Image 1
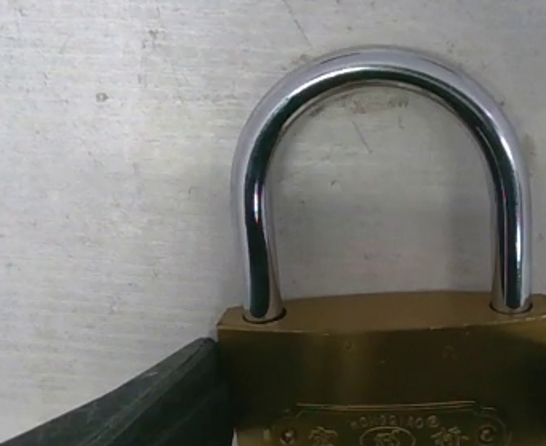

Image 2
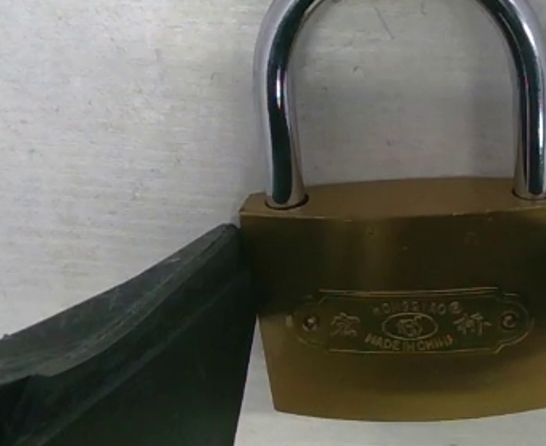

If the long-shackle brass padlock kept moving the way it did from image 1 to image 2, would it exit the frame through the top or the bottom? The top.
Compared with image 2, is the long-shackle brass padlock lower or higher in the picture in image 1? Lower.
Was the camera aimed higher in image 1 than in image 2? Yes.
